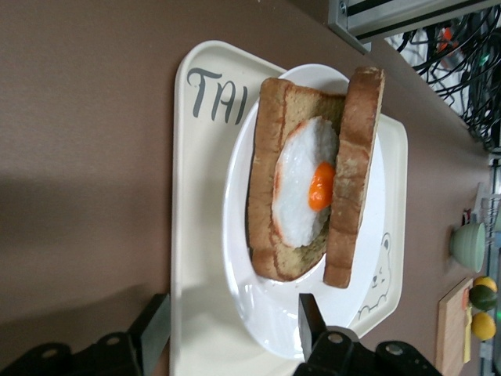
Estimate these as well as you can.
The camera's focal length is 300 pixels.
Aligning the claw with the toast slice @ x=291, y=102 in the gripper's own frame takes 32 millimeters right and 112 millimeters up.
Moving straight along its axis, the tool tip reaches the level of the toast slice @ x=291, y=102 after 19 millimeters.
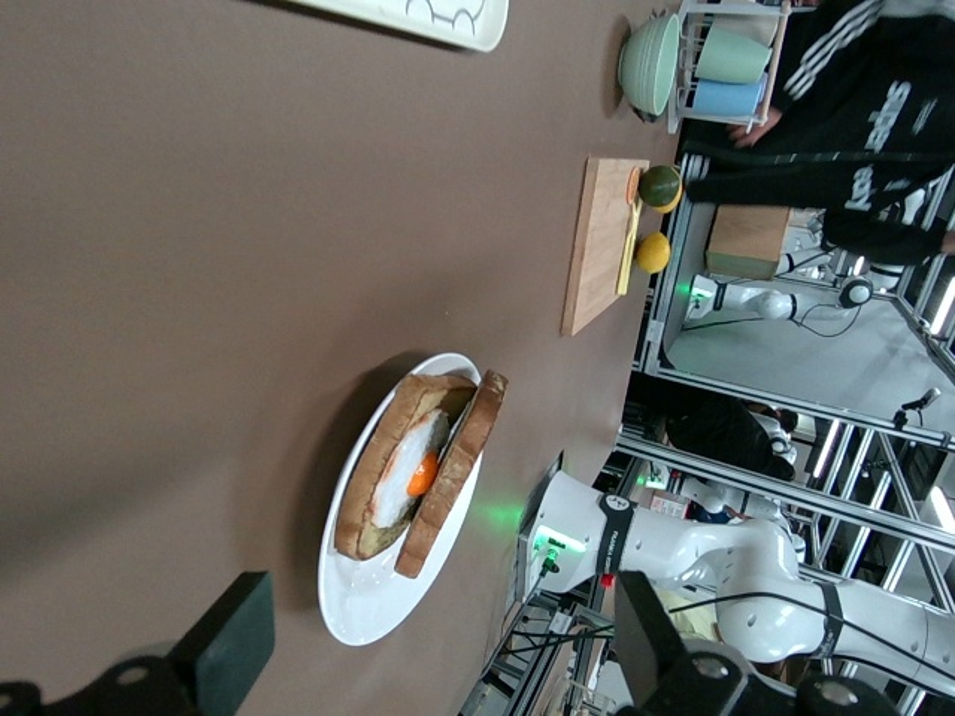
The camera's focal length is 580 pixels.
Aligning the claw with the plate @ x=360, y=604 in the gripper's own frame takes 79 millimeters left and 134 millimeters down.
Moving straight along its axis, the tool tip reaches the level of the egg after 222 millimeters.
